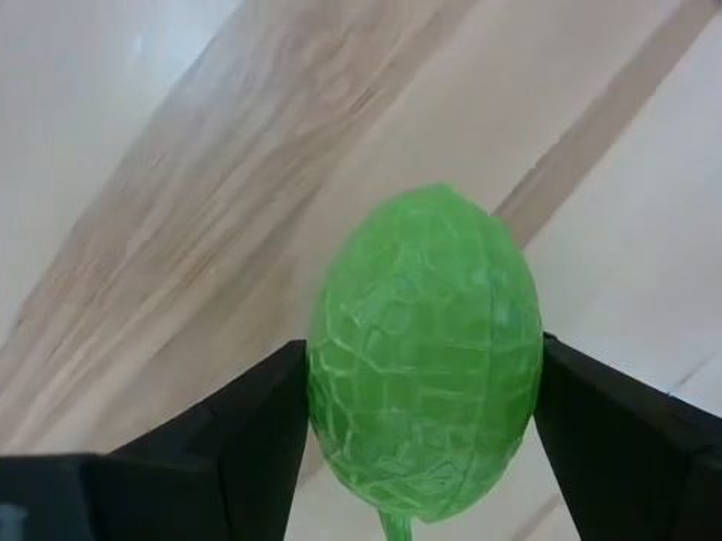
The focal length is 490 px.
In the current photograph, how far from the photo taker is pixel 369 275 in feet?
0.283

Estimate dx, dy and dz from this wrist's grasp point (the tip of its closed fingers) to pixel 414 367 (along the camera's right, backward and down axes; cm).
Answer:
(-0.4, 2.8, -0.4)

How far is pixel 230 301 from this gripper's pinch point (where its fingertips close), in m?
0.062

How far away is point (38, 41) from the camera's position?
0.418 feet

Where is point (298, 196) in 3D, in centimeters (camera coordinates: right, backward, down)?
(-1.8, -13.8, -2.1)

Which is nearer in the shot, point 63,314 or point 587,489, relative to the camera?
point 587,489

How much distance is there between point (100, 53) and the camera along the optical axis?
129mm

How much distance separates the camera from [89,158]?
0.438 ft

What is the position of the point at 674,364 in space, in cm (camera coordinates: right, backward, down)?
(10.2, -15.5, 3.1)

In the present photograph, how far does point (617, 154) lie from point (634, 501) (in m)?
0.107

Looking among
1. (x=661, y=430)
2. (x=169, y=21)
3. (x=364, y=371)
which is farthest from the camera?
(x=169, y=21)

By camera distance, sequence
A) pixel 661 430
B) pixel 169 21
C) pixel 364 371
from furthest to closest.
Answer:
pixel 169 21
pixel 364 371
pixel 661 430

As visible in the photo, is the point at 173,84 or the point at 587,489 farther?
the point at 173,84

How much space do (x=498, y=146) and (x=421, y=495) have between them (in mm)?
97

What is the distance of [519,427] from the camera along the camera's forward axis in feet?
0.291

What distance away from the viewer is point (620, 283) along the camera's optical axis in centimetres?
14.9

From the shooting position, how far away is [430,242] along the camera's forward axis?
8.5cm

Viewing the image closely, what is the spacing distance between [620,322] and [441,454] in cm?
9.8

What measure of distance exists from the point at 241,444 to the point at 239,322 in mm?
81

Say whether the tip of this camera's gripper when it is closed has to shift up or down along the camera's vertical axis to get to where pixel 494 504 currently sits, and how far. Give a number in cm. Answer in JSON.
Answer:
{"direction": "down", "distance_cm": 5.8}

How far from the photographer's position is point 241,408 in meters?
0.073

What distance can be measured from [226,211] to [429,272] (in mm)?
76

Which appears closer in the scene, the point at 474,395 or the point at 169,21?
the point at 474,395

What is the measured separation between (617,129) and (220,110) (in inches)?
4.46

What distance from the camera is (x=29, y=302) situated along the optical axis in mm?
139

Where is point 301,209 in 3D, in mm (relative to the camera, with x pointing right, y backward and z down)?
(-17, -139, -17)

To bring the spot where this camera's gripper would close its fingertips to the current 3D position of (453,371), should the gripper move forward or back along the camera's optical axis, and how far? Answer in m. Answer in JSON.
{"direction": "back", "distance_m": 0.029}
